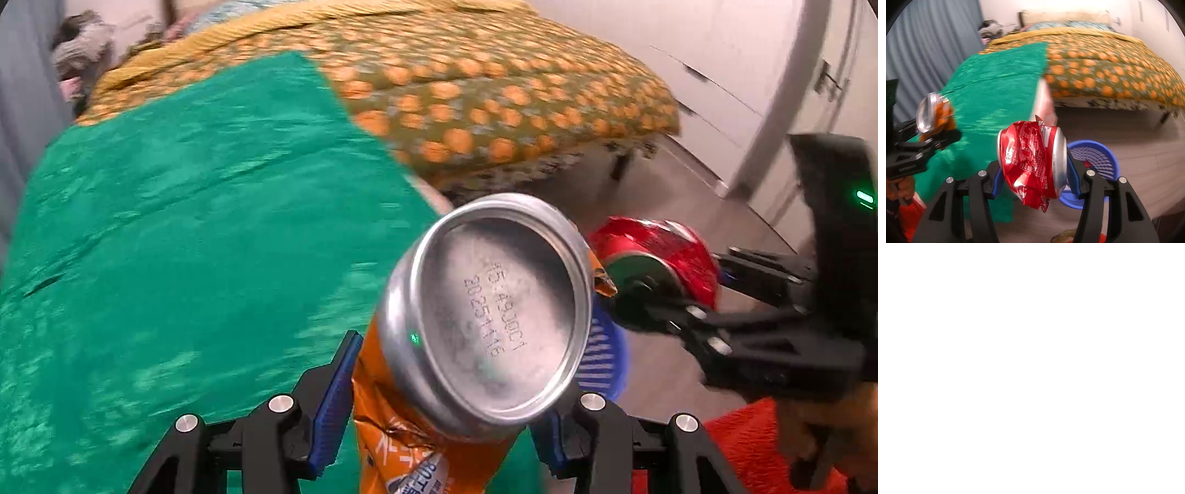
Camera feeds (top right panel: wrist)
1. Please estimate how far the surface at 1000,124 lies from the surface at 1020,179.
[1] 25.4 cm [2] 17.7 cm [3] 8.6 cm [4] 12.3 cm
[2] 17.7 cm
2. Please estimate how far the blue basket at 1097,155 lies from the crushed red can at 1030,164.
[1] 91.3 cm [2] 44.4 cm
[2] 44.4 cm
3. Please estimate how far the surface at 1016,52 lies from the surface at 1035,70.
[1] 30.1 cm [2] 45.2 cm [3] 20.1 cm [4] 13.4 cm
[1] 30.1 cm
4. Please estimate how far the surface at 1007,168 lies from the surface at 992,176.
1.3 cm.
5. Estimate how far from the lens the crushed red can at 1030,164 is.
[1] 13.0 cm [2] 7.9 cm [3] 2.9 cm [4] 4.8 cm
[2] 7.9 cm
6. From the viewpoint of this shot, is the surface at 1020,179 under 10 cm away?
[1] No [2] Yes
[2] Yes
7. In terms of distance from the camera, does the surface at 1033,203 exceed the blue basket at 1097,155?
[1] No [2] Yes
[1] No
